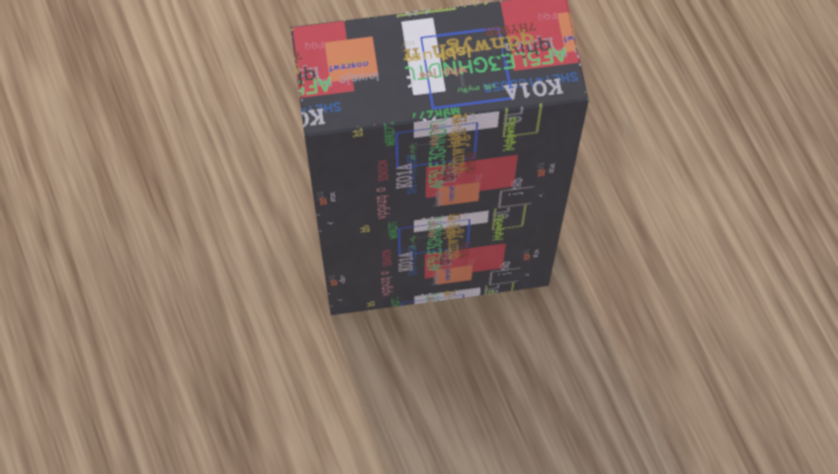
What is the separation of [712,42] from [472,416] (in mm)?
208

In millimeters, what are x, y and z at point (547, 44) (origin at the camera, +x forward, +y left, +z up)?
(509, -43, 63)

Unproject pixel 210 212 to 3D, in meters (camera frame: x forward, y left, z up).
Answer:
(0.667, 0.090, 0.010)

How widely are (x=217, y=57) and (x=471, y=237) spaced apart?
173mm

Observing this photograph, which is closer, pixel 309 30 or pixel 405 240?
pixel 309 30

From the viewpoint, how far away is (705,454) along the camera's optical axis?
62.4cm

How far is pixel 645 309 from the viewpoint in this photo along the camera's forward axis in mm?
649

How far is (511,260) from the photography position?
0.619m

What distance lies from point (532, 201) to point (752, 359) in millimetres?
136

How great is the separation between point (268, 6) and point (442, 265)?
169mm

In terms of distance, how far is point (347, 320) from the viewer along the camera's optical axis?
2.123ft

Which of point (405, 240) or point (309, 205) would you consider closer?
point (405, 240)

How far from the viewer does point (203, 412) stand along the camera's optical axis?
63.1 cm

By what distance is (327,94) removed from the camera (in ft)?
1.644

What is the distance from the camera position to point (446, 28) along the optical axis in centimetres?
51.1

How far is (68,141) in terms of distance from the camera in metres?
0.680

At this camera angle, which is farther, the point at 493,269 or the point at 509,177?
the point at 493,269
